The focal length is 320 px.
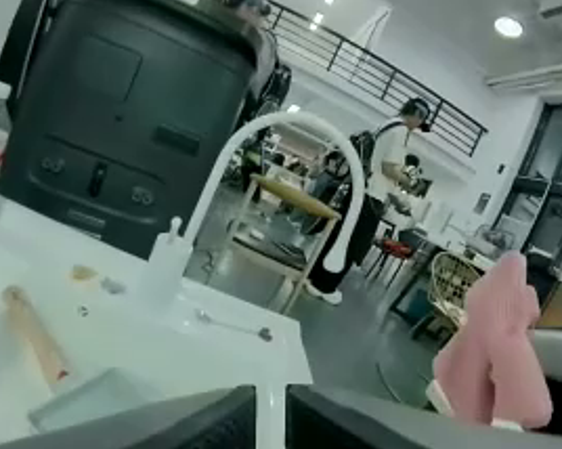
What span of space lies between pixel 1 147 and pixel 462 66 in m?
8.06

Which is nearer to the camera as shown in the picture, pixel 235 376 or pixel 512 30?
pixel 235 376

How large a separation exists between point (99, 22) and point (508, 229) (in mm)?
7100

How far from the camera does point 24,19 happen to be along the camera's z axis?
0.69m

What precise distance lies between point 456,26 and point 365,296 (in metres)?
5.86

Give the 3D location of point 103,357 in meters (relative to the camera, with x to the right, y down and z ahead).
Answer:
(-0.273, 0.207, 0.426)

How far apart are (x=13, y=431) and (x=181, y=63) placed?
2.513 feet

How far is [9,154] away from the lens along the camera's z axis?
610 millimetres

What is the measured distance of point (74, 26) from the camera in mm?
582

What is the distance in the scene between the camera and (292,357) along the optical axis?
1.687 feet

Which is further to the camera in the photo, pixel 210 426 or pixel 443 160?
pixel 443 160

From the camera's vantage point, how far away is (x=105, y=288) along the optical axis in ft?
1.49

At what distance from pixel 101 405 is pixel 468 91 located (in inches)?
320.48

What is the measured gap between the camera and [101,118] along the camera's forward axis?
66.1 centimetres

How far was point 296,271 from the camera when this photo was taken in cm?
125.8

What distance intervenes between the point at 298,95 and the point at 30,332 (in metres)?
6.18

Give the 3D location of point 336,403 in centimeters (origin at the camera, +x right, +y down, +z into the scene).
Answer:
(1.6, 5.2, 8.4)

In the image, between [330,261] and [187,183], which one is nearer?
[330,261]

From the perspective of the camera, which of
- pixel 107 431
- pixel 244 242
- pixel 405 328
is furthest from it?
pixel 405 328

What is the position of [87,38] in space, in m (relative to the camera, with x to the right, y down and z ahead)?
(-0.443, -0.433, 0.598)

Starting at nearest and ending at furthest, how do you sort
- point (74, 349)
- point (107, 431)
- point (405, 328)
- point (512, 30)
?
1. point (107, 431)
2. point (74, 349)
3. point (405, 328)
4. point (512, 30)

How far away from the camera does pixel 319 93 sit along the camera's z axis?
19.535 feet

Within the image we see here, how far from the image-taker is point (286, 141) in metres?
6.16
